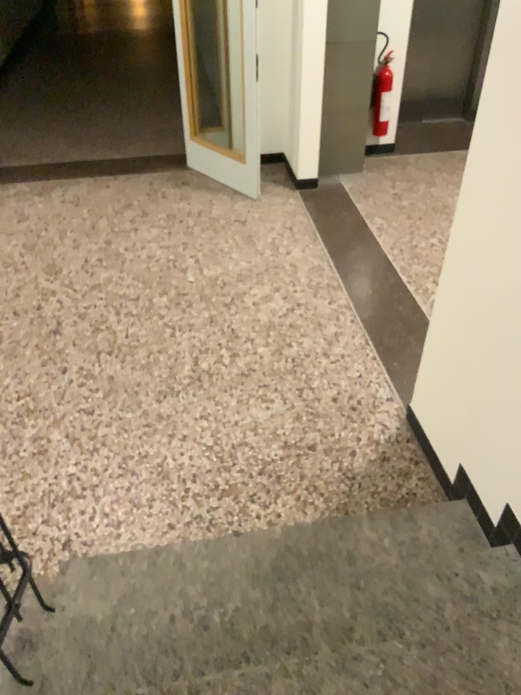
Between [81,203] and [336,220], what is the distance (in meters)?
2.07

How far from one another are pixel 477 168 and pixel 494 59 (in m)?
0.33

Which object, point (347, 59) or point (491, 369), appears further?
point (347, 59)

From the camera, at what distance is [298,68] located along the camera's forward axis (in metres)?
4.35

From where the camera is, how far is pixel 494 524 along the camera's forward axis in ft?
6.88

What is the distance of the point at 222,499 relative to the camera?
2535 millimetres

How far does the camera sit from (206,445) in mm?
2779

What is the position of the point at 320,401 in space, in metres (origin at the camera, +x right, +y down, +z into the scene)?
(0.31, 0.32, 2.99)

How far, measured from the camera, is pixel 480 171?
1.93 metres

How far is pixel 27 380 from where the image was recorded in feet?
10.3

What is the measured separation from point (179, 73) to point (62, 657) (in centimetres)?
443

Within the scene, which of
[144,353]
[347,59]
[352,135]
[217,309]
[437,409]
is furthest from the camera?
[352,135]

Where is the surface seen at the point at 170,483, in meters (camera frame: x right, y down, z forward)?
(-0.40, 0.64, 2.61)

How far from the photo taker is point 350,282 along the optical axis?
382cm

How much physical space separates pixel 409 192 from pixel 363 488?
10.4 feet

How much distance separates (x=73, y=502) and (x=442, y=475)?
161cm

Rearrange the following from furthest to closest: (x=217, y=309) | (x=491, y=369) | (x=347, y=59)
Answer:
(x=347, y=59) → (x=217, y=309) → (x=491, y=369)

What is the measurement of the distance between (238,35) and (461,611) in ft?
13.7

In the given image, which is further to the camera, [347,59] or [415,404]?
[347,59]

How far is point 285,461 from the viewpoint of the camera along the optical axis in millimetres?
2691

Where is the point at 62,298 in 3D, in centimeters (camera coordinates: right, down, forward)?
(-126, -26, 372)

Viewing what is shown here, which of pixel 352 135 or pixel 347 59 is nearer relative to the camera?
pixel 347 59

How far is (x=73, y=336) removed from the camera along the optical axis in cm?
342
